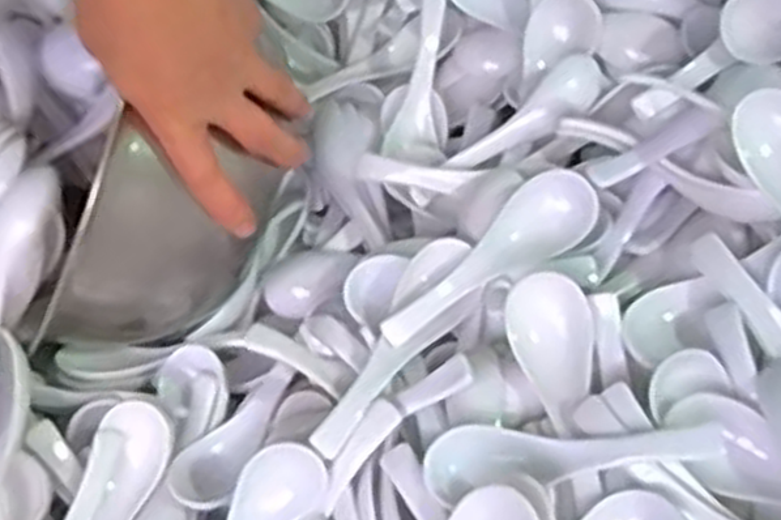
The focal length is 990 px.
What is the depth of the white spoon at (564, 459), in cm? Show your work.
Edge pixels: (423, 479), (717, 425)
True size across the line of sight ≈ 12.2 cm
Apparent size = √((717 - 423)² + (479 - 425)²) = 299 px
Distance = focal length × true size / apparent size = 990 × 12.2 / 299 = 40.4 cm
